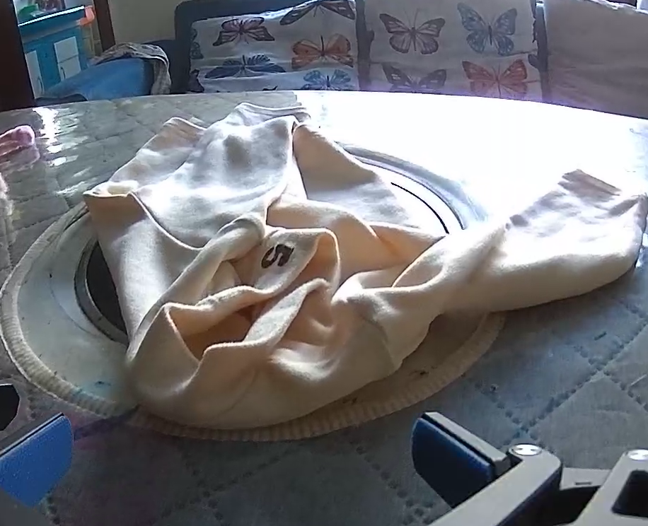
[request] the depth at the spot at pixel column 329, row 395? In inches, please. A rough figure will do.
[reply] about 8 in
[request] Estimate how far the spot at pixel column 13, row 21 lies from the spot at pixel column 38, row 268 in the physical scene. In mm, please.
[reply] about 2802 mm
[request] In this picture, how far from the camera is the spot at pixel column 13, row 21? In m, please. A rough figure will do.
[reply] about 2.28 m
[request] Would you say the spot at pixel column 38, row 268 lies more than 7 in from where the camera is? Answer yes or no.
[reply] yes
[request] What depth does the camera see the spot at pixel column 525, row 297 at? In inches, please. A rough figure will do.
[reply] about 10 in
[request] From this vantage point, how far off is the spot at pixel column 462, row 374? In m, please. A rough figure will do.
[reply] about 0.22 m
